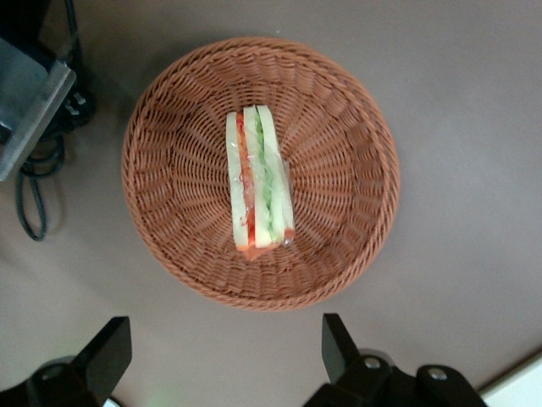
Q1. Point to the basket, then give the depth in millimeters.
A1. (168, 169), 391 mm

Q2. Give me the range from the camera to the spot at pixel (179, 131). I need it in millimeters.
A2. ~374 mm

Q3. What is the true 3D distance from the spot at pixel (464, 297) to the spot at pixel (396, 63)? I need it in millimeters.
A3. ~292 mm

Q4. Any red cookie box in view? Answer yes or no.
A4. no

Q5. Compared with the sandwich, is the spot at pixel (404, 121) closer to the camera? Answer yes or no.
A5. no

